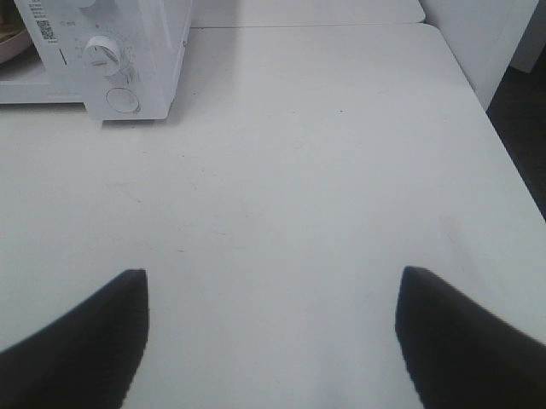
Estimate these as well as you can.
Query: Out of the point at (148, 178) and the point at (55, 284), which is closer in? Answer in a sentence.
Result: Between the point at (148, 178) and the point at (55, 284), the lens is nearest to the point at (55, 284).
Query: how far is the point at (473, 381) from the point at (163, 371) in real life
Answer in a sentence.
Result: The estimated distance from the point at (473, 381) to the point at (163, 371) is 12.1 inches.
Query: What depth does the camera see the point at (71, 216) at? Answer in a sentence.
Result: The point at (71, 216) has a depth from the camera of 17.4 inches.
